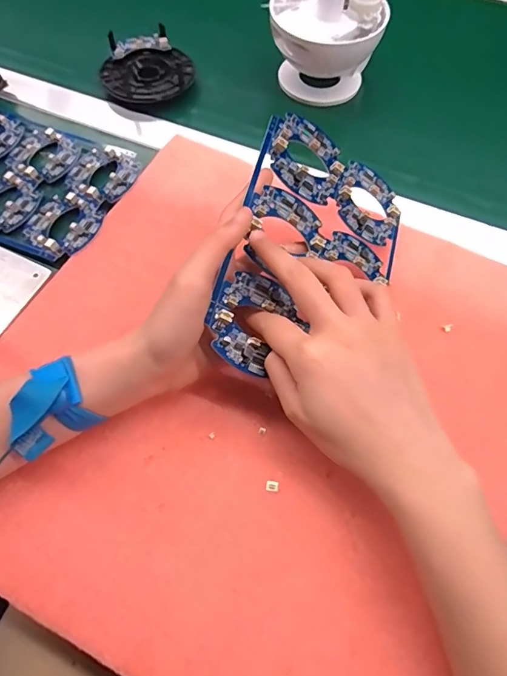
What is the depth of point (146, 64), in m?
0.461
